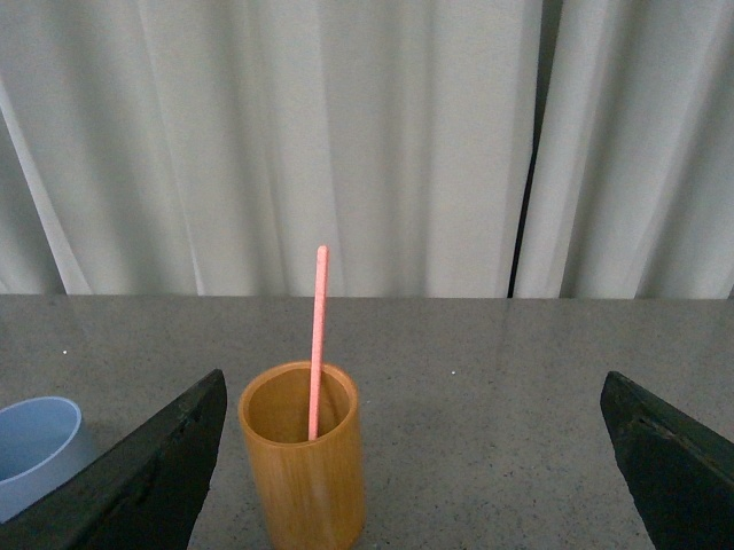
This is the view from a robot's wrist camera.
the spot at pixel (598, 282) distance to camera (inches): 26
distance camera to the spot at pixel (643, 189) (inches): 23
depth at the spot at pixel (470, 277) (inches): 25
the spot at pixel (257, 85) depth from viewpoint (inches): 22
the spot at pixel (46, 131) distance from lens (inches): 22
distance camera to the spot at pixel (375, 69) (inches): 21
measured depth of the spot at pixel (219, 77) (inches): 21
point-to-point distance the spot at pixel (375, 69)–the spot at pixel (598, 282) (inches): 17
